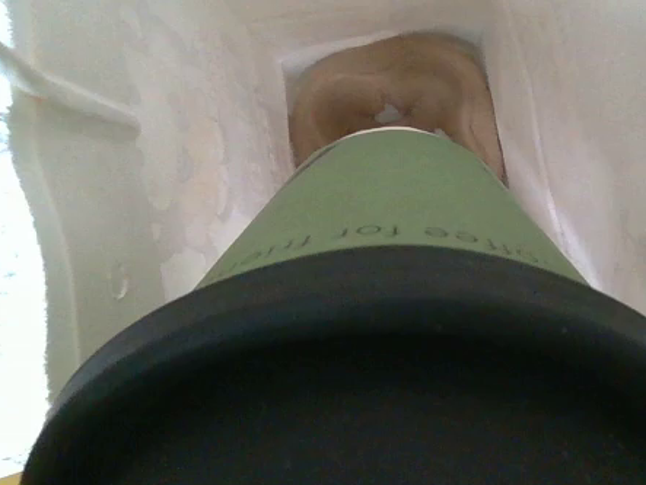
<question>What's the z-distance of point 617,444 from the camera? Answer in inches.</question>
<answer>Somewhere near 1.9 in.</answer>
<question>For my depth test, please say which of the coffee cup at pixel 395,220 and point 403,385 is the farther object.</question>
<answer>The coffee cup at pixel 395,220 is the more distant one.</answer>
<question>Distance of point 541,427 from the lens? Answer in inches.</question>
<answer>Roughly 1.9 in.</answer>
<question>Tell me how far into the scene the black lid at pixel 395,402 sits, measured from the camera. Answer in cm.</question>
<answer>Somewhere near 4.9 cm.</answer>
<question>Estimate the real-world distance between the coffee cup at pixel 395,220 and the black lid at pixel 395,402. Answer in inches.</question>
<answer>Estimated: 1.1 in.</answer>
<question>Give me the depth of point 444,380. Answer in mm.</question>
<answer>50 mm or so.</answer>
